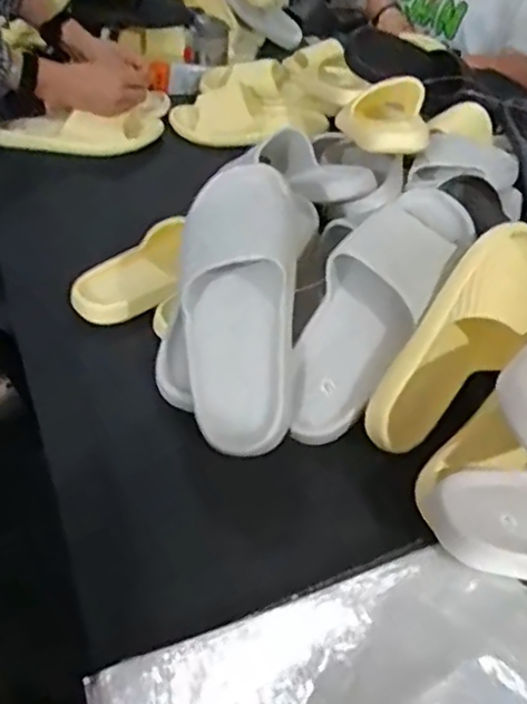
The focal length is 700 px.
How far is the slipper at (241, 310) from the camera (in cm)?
64.7
